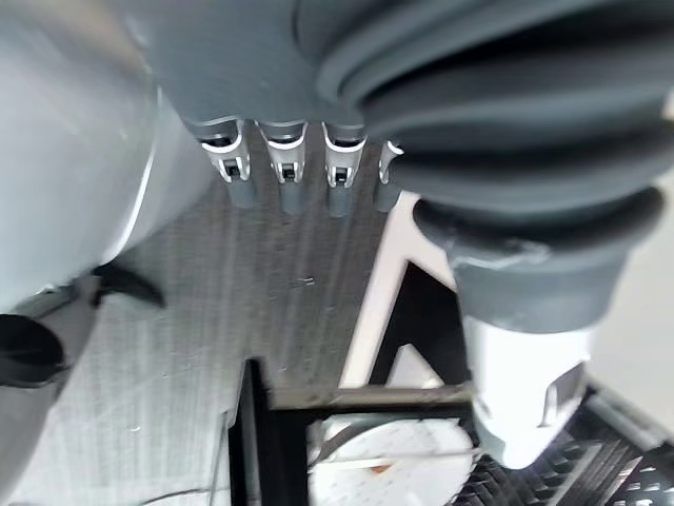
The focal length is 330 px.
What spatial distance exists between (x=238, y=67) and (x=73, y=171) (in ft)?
0.20

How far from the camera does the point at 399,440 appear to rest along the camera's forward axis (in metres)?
0.31

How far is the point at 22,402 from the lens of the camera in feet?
1.03

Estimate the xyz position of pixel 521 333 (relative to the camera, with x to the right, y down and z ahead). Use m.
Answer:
(0.033, 0.011, 0.062)

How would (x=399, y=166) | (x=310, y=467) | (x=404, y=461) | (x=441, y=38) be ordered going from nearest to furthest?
(x=441, y=38) < (x=399, y=166) < (x=310, y=467) < (x=404, y=461)

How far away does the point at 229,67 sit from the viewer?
0.220ft

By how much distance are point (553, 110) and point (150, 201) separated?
146mm

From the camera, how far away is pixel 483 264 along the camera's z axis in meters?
0.06

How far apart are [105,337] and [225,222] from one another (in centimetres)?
34.6

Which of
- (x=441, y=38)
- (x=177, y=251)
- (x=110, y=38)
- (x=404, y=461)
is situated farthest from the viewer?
(x=177, y=251)

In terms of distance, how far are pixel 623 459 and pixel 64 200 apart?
42.2 cm

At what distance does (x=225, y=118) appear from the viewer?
9.0 centimetres

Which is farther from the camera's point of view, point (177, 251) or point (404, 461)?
point (177, 251)

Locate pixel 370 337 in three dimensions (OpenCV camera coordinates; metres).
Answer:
(0.065, 0.158, 0.801)

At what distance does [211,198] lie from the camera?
0.61 meters

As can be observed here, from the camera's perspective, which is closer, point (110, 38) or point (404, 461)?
point (110, 38)

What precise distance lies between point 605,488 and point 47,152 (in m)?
0.45

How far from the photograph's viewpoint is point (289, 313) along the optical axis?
2.452 feet

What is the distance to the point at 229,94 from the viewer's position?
78mm

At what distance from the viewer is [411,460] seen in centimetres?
33.3

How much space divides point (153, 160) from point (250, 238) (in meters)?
0.54

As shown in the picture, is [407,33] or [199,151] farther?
[199,151]

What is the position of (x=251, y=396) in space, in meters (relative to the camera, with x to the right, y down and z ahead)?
(-0.068, 0.092, 0.245)
